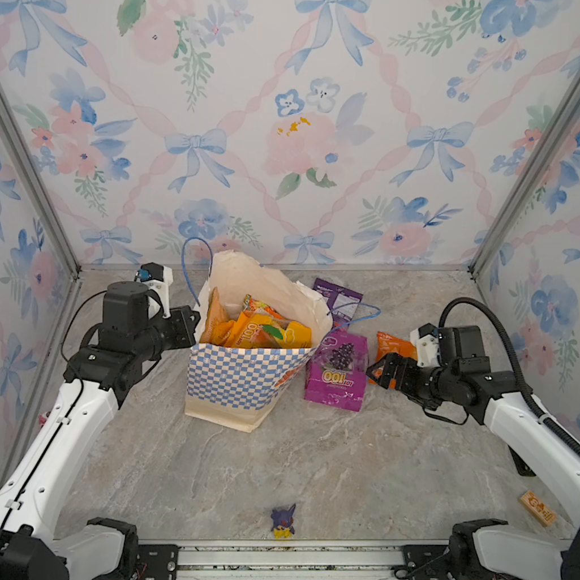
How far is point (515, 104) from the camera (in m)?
0.908
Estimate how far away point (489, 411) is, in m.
0.583
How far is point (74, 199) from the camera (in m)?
1.090
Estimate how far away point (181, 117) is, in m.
0.932
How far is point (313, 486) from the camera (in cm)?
84.8
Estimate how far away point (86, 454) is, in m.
0.496
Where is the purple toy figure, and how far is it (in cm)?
(282, 520), 75.8 cm
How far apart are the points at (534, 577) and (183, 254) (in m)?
0.679
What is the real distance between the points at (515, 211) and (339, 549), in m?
0.909
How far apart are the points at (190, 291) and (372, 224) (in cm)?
62.5
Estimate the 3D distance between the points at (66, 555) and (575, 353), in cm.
100.6
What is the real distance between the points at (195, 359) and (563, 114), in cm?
92.2
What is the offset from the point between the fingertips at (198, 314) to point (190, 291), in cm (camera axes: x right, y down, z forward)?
-1.3, -4.3, -1.1
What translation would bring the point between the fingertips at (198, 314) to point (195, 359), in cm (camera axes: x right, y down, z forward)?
-0.1, 8.1, -3.1
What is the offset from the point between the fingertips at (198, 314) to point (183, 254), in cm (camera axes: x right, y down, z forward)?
-2.1, -10.5, -4.3
